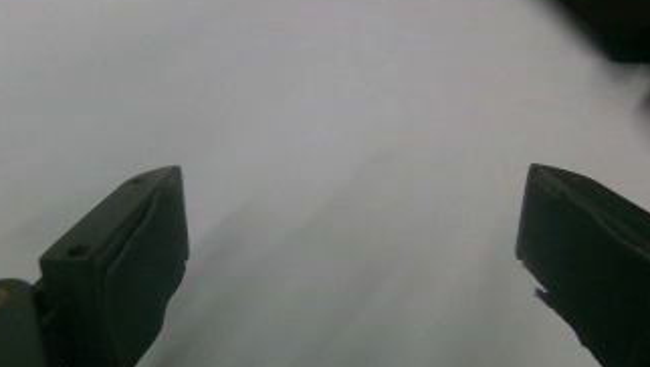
The depth of pixel (507, 146) is 160 millimeters.
The depth of pixel (342, 146) is 147 millimeters.
The depth of pixel (85, 21) is 147 millimeters.
The depth of pixel (410, 263) is 135 millimeters.
The depth of pixel (332, 97) is 154 millimeters.
The depth of pixel (628, 249) is 70 millimeters.
Pixel (233, 25) lies at roughly 159 millimeters from the camera.
Taking depth into account, pixel (342, 146) and pixel (410, 263) are 44 millimeters apart.
